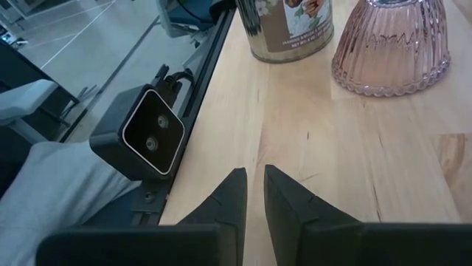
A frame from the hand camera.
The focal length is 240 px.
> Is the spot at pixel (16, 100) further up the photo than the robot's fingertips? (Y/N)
Y
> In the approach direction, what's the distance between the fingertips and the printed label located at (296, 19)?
10.4 cm
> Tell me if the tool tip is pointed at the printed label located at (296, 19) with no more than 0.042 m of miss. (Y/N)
N
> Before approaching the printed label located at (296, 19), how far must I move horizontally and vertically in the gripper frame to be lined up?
3.7 cm to the right, then 7.3 cm up
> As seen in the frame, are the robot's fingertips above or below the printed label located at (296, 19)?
below
